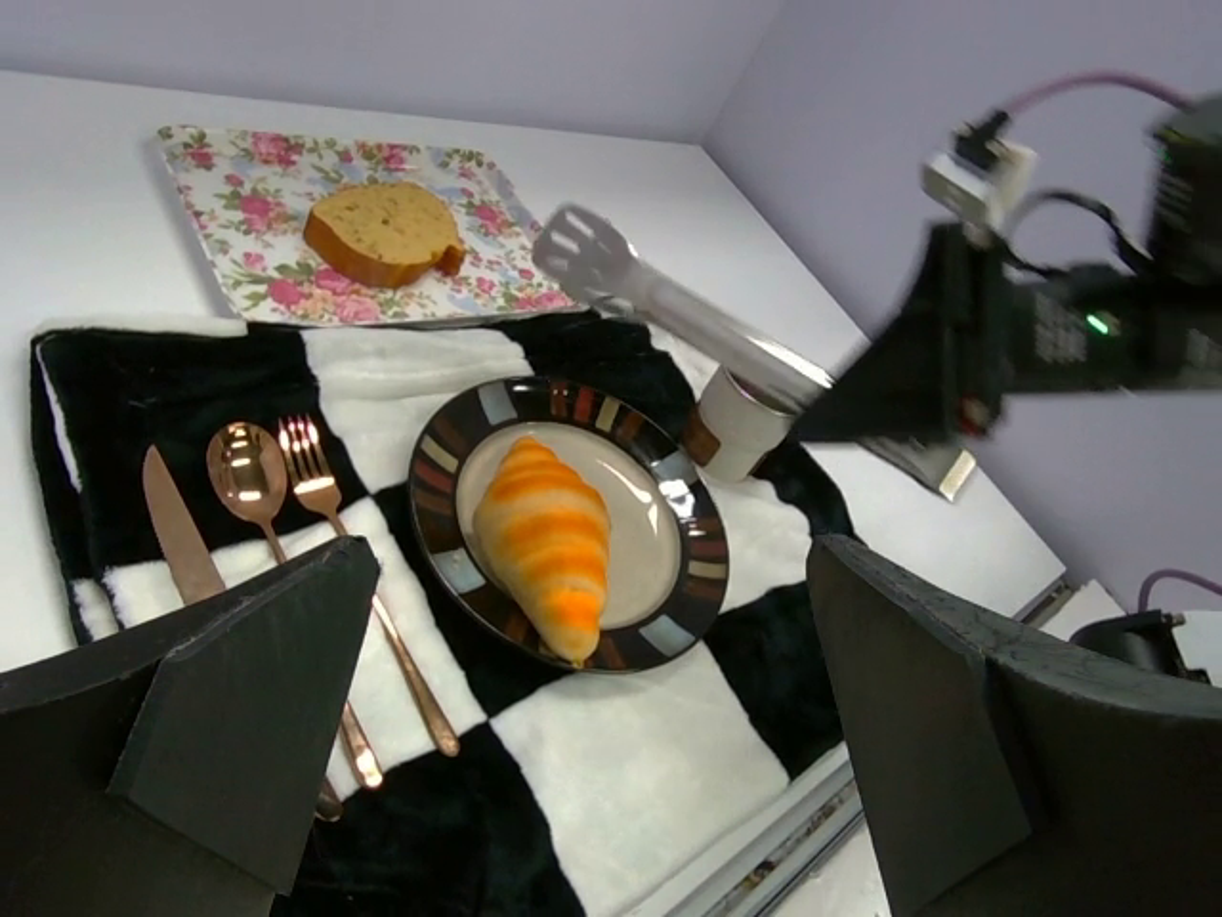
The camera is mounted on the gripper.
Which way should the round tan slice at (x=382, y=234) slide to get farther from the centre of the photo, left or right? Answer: left
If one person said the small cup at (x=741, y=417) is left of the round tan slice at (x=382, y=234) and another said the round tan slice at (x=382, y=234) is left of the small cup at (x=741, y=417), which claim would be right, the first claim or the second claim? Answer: the second claim
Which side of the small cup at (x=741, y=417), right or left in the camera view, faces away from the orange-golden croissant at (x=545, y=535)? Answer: right
